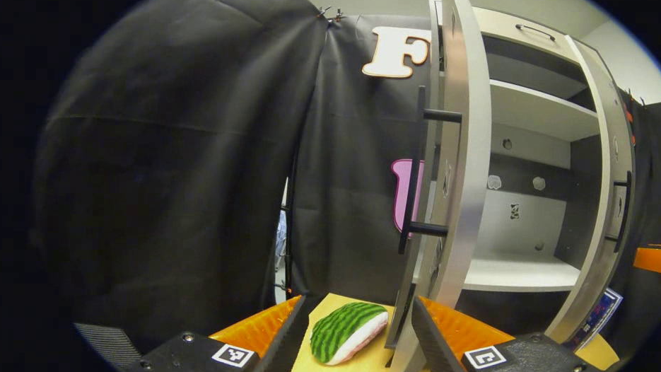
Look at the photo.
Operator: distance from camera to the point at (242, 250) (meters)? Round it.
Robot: Around 0.59 meters
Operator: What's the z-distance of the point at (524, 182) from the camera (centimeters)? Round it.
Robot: Around 49 centimeters
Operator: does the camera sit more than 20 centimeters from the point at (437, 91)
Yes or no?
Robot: Yes
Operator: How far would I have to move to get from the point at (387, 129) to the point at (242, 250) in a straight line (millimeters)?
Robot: Around 638 millimeters
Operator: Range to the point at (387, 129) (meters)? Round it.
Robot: Around 0.74 meters
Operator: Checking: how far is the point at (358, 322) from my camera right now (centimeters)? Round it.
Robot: Around 46 centimeters
